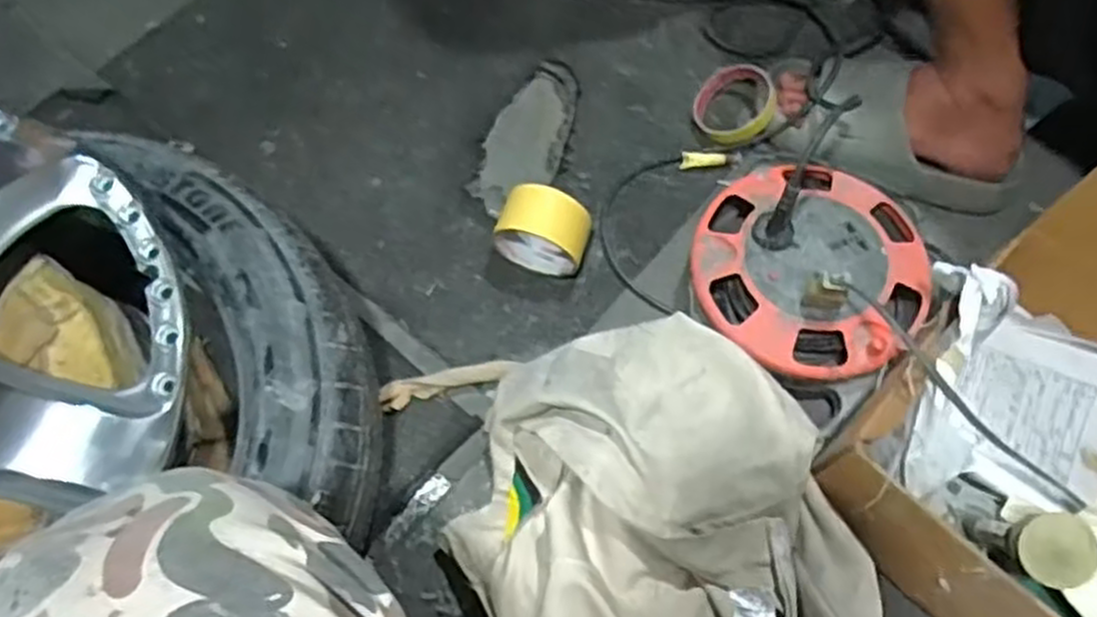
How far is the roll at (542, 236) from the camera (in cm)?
75.2
